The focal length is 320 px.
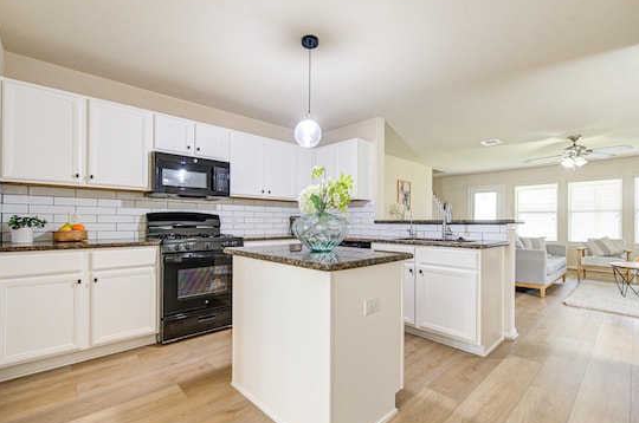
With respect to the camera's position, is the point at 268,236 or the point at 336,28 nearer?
the point at 336,28

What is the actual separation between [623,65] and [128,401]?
185 inches

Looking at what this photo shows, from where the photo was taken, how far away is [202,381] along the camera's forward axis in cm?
222

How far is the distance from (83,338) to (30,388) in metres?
0.41

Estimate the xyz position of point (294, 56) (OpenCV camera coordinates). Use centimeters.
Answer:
(-21, -130, 273)

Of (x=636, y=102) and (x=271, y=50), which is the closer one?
(x=271, y=50)

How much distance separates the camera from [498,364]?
251cm

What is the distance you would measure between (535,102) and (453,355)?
3.03 metres

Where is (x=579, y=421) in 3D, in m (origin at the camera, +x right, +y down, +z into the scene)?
(1.46, 1.18, 1.79)

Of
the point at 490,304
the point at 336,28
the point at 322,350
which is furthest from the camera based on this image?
the point at 490,304

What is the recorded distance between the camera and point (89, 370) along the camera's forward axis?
2385 millimetres

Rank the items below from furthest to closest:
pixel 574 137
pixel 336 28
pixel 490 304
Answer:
1. pixel 574 137
2. pixel 490 304
3. pixel 336 28

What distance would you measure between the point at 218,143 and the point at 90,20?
1.53m

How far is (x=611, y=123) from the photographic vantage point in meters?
4.52

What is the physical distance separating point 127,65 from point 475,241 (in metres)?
3.53

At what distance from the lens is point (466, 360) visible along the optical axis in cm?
257

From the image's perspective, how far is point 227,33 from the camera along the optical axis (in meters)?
2.41

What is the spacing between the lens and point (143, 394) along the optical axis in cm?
206

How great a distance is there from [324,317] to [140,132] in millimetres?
2615

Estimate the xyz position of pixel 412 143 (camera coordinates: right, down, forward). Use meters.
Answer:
(1.61, -1.18, 5.65)

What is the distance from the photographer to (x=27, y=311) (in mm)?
2262

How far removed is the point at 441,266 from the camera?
287cm

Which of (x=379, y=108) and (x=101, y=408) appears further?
(x=379, y=108)
